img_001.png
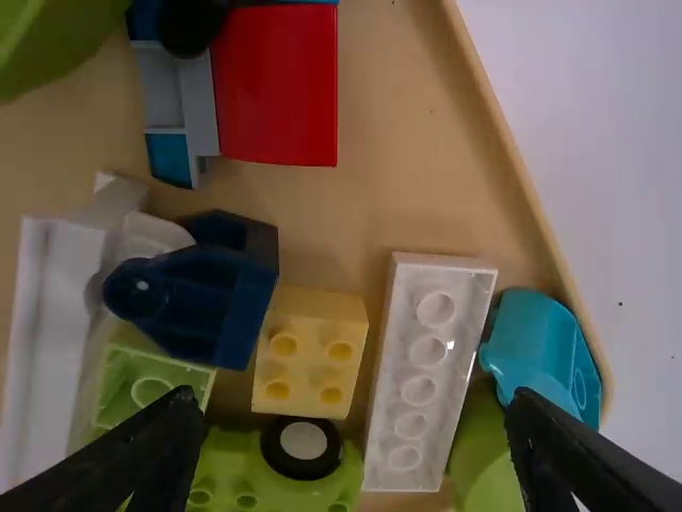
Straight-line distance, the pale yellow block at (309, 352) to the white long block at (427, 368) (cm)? 4.3 centimetres
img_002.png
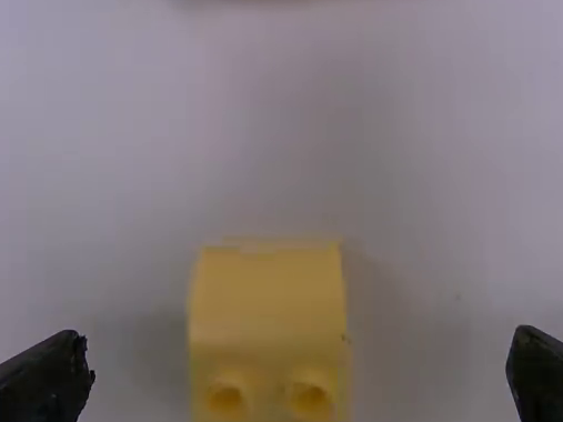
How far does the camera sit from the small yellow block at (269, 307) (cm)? 8.3 centimetres
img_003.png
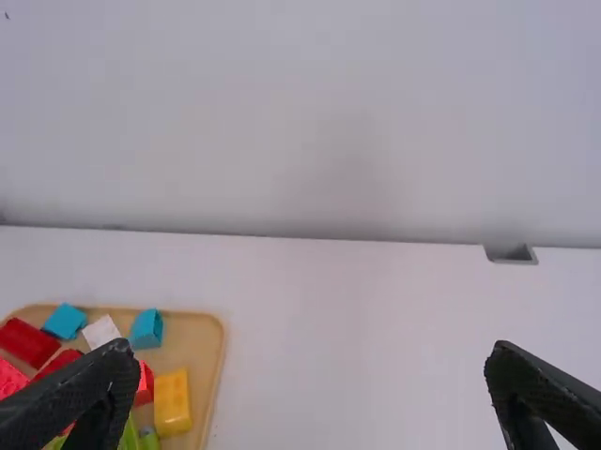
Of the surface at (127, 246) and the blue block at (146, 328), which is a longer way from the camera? the surface at (127, 246)
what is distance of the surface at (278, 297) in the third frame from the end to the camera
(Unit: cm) 13.2 centimetres
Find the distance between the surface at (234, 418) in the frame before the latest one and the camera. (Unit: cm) 8.3 centimetres
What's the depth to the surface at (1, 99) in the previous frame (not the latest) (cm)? 9.5 centimetres
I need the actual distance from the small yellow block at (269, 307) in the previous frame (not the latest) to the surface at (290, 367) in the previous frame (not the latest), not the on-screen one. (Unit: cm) 1.1 centimetres
